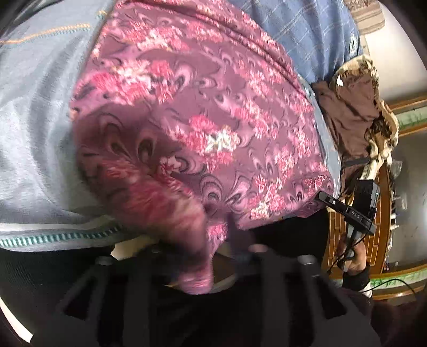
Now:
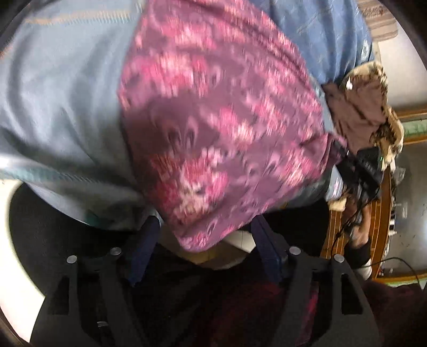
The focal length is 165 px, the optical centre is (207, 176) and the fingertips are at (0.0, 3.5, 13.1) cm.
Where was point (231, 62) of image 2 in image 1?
[205, 61]
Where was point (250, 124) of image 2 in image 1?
[233, 129]
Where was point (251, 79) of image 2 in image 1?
[229, 80]
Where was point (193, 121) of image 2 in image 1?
[150, 129]
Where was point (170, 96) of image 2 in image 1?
[124, 104]
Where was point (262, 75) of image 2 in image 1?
[243, 75]
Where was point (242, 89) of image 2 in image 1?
[219, 91]
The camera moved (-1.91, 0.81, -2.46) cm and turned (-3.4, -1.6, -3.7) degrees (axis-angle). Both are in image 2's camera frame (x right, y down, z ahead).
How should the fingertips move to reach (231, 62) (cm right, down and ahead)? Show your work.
Match in image 1: (205, 61)
Lens distortion: too large to triangulate
Estimated depth: about 15.6 cm
Right of the camera: about 2.9 cm
Down from the camera: about -13.3 cm
From the fingertips = (right, down, depth) - fingertips = (2.9, -13.3, 15.6) - (0.0, 3.5, 13.1) = (2.9, -16.8, 2.5) cm
Is that point where the fingertips would close? no
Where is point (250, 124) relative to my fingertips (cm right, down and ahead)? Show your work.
Match in image 1: (233, 129)
Lens distortion: too large to triangulate
Estimated depth: about 16.0 cm
Right of the camera: about 4.5 cm
Down from the camera: about -5.4 cm
From the fingertips = (right, down, depth) - fingertips = (4.5, -5.4, 16.0) - (0.0, 3.5, 13.1) = (4.5, -8.9, 2.9) cm
Is that point where the fingertips would close? no
